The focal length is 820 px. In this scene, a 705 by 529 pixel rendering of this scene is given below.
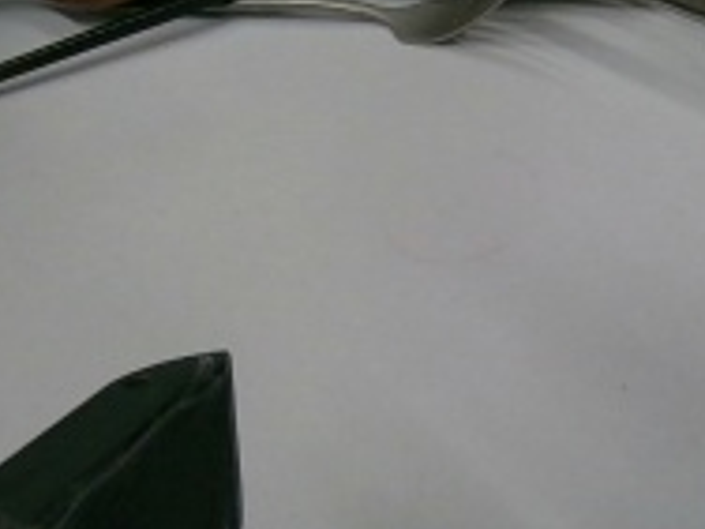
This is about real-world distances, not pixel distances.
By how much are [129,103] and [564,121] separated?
0.140 meters

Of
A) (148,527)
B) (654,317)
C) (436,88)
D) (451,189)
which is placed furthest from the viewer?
(436,88)

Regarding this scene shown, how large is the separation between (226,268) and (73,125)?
0.319 feet

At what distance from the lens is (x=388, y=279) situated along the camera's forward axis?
18.7 cm

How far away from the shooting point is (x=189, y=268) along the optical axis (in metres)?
0.212

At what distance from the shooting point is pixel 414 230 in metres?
0.196

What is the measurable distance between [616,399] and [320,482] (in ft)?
0.190

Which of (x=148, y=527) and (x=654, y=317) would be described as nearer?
(x=148, y=527)

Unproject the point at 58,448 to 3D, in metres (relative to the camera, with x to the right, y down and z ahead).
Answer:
(-0.023, 0.015, 0.071)

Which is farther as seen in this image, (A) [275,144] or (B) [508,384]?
(A) [275,144]

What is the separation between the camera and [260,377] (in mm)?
179

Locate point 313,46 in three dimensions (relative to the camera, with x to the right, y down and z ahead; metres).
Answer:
(-0.011, -0.067, 0.267)

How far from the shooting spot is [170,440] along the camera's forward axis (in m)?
0.075

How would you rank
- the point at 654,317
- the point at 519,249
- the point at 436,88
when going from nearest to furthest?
the point at 654,317, the point at 519,249, the point at 436,88

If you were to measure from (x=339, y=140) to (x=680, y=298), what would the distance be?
0.107 meters

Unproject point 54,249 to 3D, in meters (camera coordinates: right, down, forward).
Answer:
(-0.075, -0.003, 0.233)

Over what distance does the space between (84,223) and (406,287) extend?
100mm

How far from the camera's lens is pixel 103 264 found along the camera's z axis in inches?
8.77

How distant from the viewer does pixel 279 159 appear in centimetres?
23.2

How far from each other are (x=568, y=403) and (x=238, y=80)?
0.530 feet

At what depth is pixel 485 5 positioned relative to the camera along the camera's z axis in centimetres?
24.6

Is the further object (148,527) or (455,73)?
(455,73)

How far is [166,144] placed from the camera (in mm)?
253
